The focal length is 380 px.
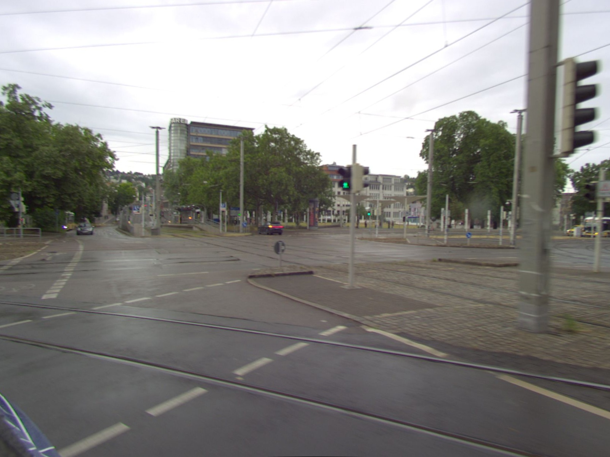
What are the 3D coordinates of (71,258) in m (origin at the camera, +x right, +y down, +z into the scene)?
(-10.39, 1.31, 17.32)

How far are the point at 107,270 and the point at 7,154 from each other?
3519 cm

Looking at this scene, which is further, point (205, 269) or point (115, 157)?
point (115, 157)

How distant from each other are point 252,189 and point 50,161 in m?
22.9

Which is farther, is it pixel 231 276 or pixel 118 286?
pixel 231 276

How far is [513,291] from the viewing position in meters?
8.14

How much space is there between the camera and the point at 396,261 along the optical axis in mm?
16246

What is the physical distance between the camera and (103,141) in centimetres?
5706

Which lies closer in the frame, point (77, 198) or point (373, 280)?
point (373, 280)

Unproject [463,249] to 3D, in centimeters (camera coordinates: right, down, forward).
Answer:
(1079, 139, 2559)

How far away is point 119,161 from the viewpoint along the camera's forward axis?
5937 cm

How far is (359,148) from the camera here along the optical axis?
850 centimetres

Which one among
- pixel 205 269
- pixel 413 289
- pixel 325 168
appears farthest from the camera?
pixel 325 168

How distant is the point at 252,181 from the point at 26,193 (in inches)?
990

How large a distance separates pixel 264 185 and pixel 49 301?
44183mm

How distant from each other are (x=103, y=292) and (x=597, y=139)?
9609 millimetres

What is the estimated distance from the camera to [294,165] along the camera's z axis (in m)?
52.7

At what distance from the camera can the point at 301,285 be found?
903 centimetres

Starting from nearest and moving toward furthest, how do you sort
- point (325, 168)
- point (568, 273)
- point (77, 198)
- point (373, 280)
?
1. point (373, 280)
2. point (568, 273)
3. point (77, 198)
4. point (325, 168)

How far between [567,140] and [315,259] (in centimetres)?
1297

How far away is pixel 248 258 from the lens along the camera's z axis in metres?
17.4

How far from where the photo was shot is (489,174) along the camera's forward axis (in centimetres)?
6826

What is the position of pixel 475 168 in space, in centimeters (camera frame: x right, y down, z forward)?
(3208, -1089, 7024)
